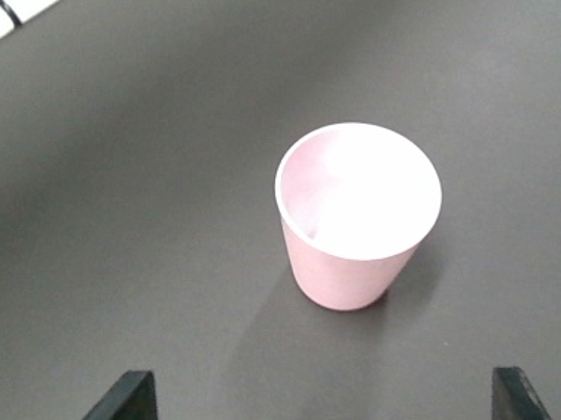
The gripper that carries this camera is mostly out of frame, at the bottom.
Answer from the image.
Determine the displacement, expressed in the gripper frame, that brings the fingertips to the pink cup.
Right 6 mm, then up 51 mm, then forward 151 mm.
